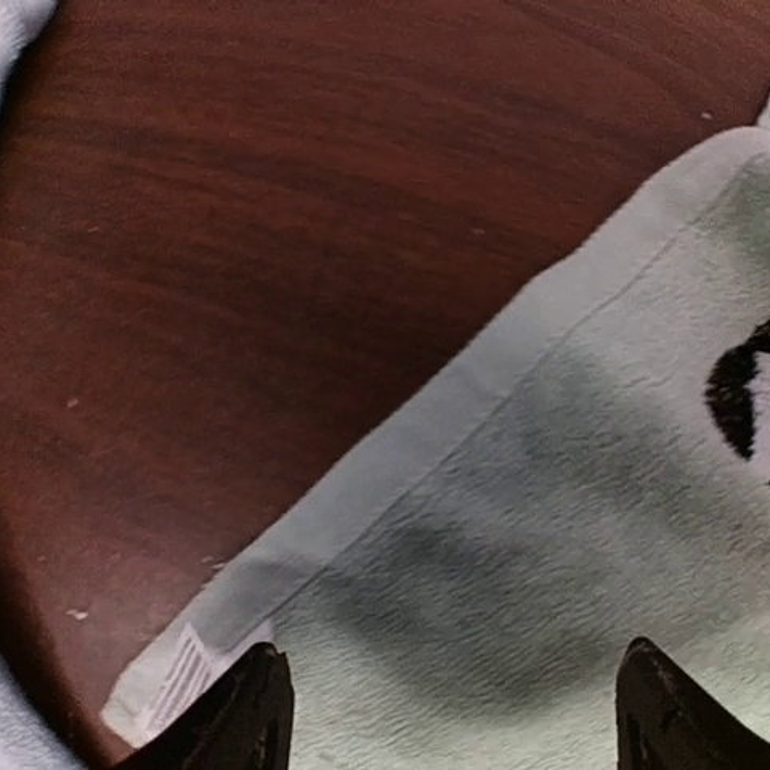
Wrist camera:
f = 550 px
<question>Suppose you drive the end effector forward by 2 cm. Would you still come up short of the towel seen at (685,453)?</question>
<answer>Yes.</answer>
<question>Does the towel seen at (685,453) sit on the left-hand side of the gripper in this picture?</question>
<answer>No.</answer>
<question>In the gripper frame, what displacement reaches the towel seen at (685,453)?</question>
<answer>Right: 5.5 cm; up: 2.4 cm; forward: 4.0 cm.</answer>
